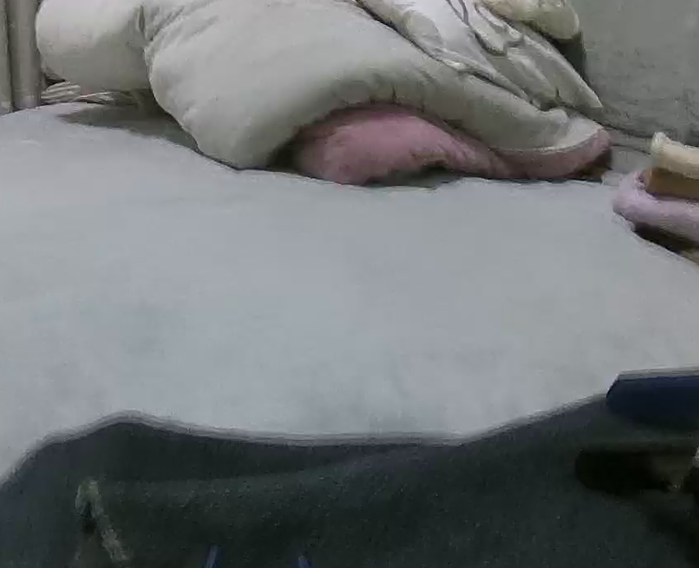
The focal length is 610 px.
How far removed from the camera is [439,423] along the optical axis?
10.83 inches

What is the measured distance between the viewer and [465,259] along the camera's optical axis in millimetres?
481

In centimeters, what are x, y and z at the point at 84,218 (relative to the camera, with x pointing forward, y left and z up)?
(51.7, 23.4, 6.7)

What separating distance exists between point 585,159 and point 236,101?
1.661 feet

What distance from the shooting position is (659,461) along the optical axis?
18.1cm

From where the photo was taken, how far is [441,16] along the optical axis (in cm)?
71.3

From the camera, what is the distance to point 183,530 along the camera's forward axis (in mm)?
150

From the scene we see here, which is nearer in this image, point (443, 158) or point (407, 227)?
point (407, 227)

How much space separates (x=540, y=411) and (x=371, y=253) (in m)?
0.212

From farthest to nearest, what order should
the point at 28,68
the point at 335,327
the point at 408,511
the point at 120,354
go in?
the point at 28,68 > the point at 335,327 > the point at 120,354 > the point at 408,511

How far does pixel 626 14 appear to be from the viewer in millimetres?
908

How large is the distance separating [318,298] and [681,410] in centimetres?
23.8

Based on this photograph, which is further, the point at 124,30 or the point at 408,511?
the point at 124,30

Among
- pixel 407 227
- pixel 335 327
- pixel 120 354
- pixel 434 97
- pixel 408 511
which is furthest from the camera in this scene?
pixel 434 97

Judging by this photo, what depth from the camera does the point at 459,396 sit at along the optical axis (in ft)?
0.979

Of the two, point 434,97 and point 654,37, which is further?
point 654,37

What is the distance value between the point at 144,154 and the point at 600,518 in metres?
0.736

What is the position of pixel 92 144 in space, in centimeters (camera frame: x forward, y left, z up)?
(85.4, 37.3, 22.4)

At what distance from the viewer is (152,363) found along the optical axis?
0.298 meters

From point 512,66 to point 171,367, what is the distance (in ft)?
2.177

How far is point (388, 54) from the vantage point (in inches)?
26.32

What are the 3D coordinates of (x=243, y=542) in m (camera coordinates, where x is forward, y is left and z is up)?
(0.151, 0.027, -0.068)

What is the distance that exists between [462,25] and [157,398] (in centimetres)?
63.8
